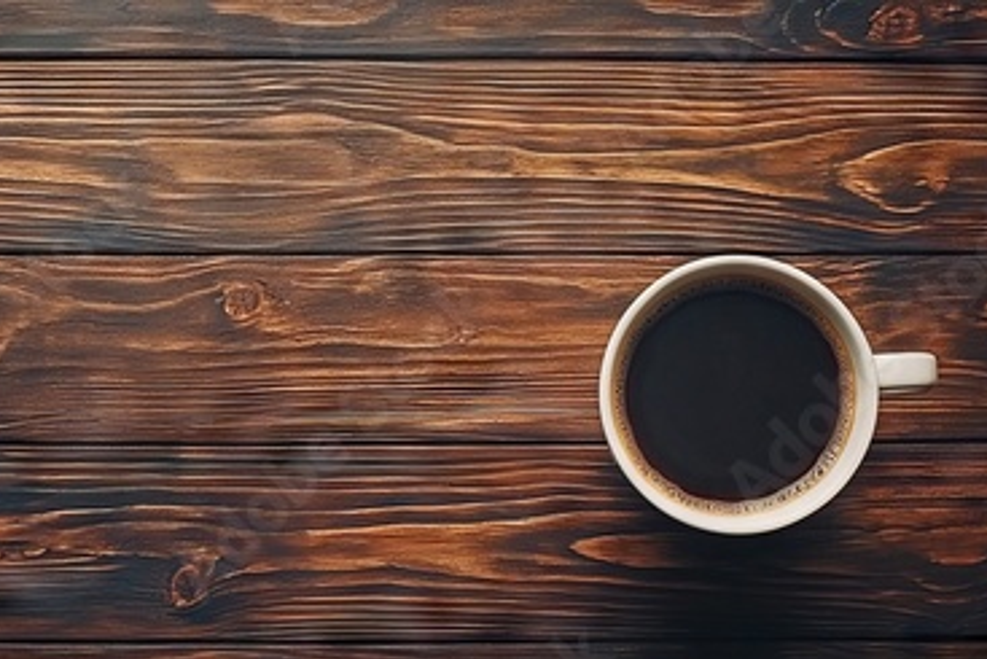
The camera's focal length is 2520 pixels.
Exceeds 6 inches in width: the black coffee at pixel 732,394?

nope

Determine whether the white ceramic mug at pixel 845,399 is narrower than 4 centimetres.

nope

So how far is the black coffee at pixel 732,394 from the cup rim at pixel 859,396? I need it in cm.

They're about 4 centimetres apart.

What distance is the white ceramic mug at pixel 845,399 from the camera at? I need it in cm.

81 centimetres, roughly.

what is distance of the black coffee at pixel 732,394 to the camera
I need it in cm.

Estimated at 82 centimetres.

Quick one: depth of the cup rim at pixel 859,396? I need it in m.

Its depth is about 0.80 metres.

